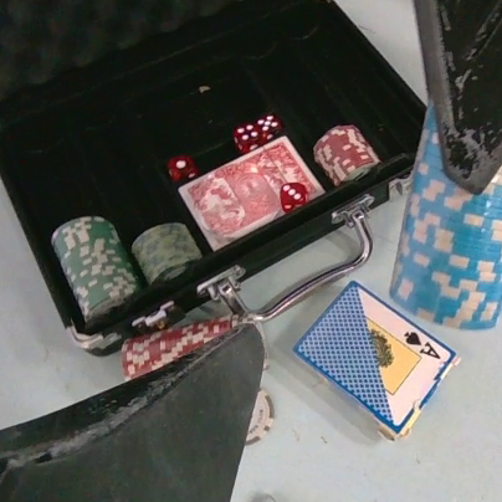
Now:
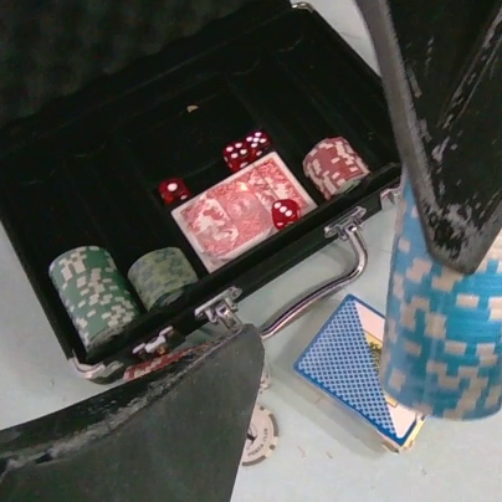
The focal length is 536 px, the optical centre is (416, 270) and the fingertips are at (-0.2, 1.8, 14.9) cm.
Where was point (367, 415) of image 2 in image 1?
[364, 401]
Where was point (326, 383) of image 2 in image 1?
[325, 367]
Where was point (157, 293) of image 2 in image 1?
[160, 267]
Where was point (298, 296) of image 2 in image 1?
[301, 280]
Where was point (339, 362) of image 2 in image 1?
[340, 347]
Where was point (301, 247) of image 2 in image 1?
[307, 231]
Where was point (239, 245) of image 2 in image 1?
[245, 225]
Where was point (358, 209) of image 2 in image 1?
[366, 197]
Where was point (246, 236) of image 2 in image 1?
[253, 217]
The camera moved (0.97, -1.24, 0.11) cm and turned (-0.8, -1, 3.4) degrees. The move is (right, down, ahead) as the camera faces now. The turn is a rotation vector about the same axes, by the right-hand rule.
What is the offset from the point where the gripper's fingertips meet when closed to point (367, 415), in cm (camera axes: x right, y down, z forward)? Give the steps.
Same point in image 1: (364, 401)
Lens distortion: small
Corrected for the turn = (364, 401) rotated by (0.8, 1, -3.4) degrees = (381, 395)
Disparity in y = 395 - 415 = -20 px
Pixels from centre = 395 - 270 = 125 px
Depth = (focal length * move down - pixels from centre * move ahead) / disparity = (536 * (-1.24) - 125 * 0.11) / (-20) = (-664.64 - 13.75) / (-20) = -678.39 / (-20) = 33.9 cm
Right of the camera = (x - centre x) * depth / focal length = (367 - 416) * 33.9 / 536 = -3.1 cm
Down from the camera = (y - centre y) * depth / focal length = (415 - 270) * 33.9 / 536 = 9.2 cm
From the fingertips = (right, down, depth) - fingertips = (-3.1, 9.2, 33.9) - (-0.2, 1.8, 14.9) = (-2.9, 7.4, 19.0) cm
Between the fingers? no
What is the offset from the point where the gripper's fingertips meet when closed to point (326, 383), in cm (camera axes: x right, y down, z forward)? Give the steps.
Same point in image 1: (325, 367)
Lens distortion: small
Corrected for the turn = (325, 367) rotated by (0.8, 1, -3.4) degrees = (340, 364)
Disparity in y = 364 - 383 = -19 px
Pixels from centre = 364 - 270 = 94 px
Depth = (focal length * move down - pixels from centre * move ahead) / disparity = (536 * (-1.24) - 94 * 0.11) / (-19) = (-664.64 - 10.34) / (-19) = -674.98 / (-19) = 35.5 cm
Right of the camera = (x - centre x) * depth / focal length = (326 - 416) * 35.5 / 536 = -6.0 cm
Down from the camera = (y - centre y) * depth / focal length = (383 - 270) * 35.5 / 536 = 7.5 cm
From the fingertips = (right, down, depth) - fingertips = (-6.0, 7.5, 35.5) - (-0.2, 1.8, 14.9) = (-5.8, 5.7, 20.6) cm
Between the fingers? no
